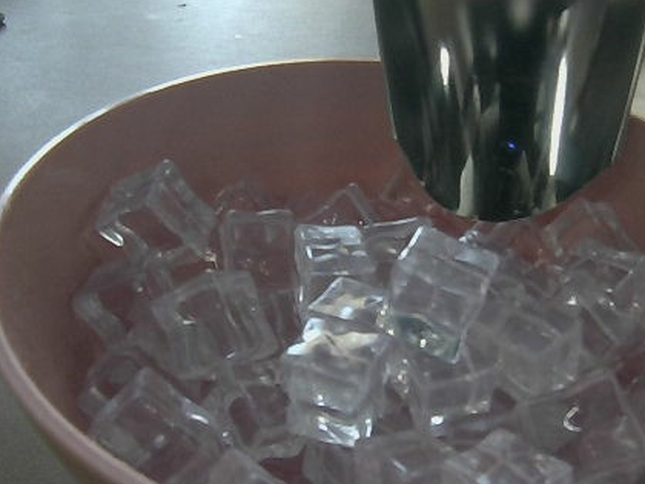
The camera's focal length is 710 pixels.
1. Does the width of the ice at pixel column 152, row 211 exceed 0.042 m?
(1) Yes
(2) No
(2)
